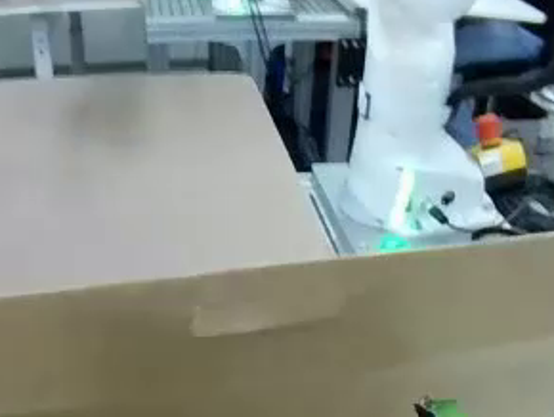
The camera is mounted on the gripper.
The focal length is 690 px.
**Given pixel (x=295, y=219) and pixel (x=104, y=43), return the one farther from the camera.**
Pixel (x=104, y=43) is deeper.

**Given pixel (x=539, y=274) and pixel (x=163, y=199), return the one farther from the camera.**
Pixel (x=163, y=199) is deeper.

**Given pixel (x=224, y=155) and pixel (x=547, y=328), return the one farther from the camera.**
Pixel (x=224, y=155) is deeper.

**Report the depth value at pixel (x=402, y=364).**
It's about 142mm away.

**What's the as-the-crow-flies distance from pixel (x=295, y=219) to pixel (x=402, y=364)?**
Somewhere around 512mm.

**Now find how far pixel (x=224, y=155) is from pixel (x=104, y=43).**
It comes to 2702mm.

